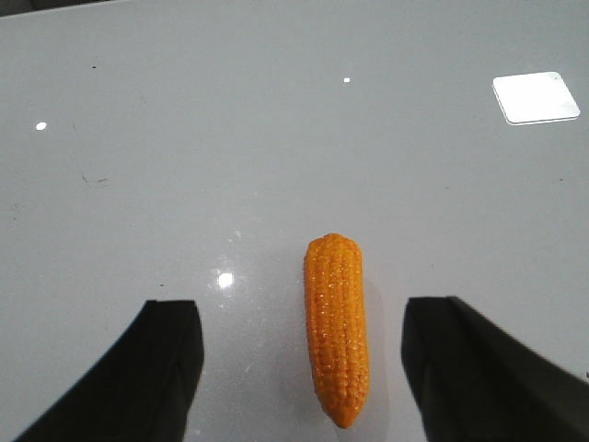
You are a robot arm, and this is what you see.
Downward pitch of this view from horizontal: 53 degrees
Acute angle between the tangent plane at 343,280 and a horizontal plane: 14 degrees
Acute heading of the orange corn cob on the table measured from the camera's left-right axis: 88 degrees
